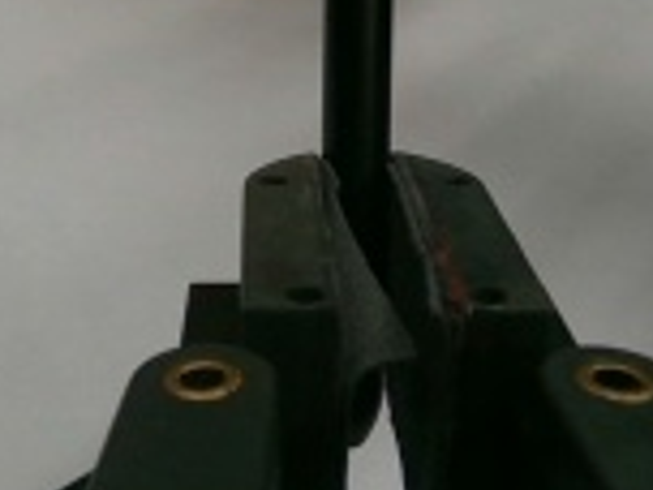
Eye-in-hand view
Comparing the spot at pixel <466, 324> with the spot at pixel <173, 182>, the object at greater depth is the spot at pixel <173, 182>.
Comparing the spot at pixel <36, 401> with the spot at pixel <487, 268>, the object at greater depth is the spot at pixel <36, 401>.
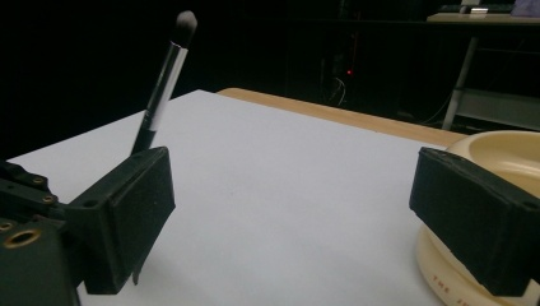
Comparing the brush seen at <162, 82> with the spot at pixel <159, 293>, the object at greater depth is the spot at pixel <159, 293>.
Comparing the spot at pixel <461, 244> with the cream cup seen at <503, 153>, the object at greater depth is the cream cup seen at <503, 153>.
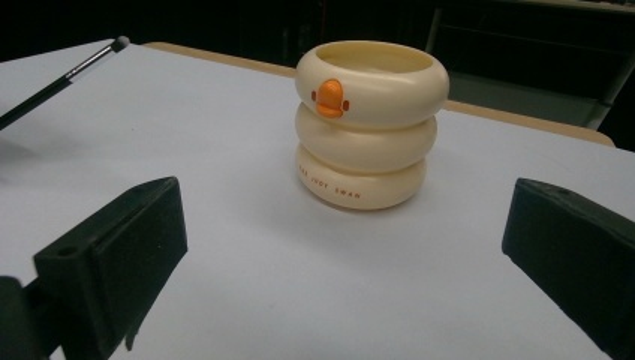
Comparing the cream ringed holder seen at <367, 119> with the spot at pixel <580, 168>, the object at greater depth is the spot at pixel <580, 168>.
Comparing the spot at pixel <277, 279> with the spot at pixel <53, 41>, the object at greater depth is the spot at pixel <53, 41>.
